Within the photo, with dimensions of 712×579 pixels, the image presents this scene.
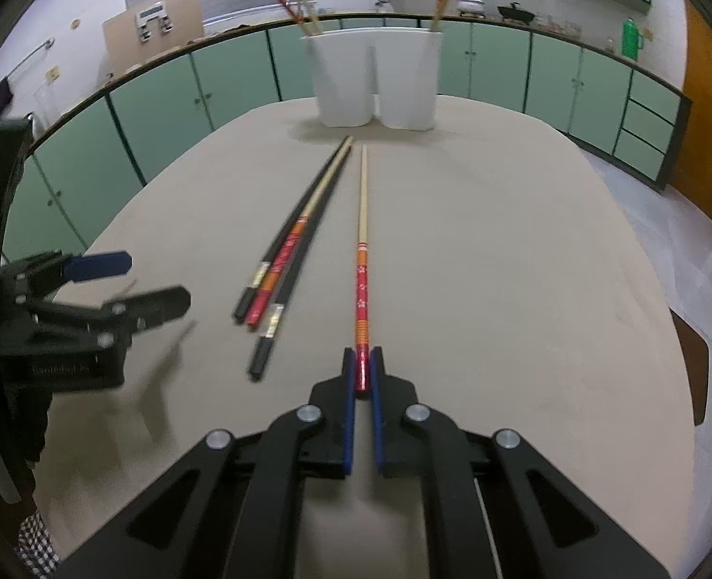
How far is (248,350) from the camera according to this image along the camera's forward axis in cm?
13.9

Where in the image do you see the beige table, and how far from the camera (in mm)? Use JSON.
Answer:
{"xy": [479, 261], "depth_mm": 161}

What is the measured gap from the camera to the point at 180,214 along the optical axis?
23.4cm

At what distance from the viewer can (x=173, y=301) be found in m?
0.130

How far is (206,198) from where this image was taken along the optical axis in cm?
24.4

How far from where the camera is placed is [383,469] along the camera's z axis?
6.3 centimetres

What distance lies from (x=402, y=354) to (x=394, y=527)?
0.255 ft

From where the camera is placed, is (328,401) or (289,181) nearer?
(328,401)

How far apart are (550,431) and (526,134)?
1.146ft

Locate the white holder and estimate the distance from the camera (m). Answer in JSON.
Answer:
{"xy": [375, 78], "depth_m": 0.261}

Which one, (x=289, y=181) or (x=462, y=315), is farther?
(x=289, y=181)

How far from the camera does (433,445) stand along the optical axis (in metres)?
0.062

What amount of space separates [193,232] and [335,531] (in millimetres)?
227

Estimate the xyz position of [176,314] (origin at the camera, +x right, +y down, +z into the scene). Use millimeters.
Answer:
(-96, 13, 134)

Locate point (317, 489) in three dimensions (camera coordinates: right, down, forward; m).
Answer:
(-0.016, 0.079, 0.095)

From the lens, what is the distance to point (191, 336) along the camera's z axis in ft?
0.483

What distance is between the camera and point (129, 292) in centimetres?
17.7

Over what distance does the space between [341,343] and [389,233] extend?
0.268 ft

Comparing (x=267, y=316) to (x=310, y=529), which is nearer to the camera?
(x=310, y=529)
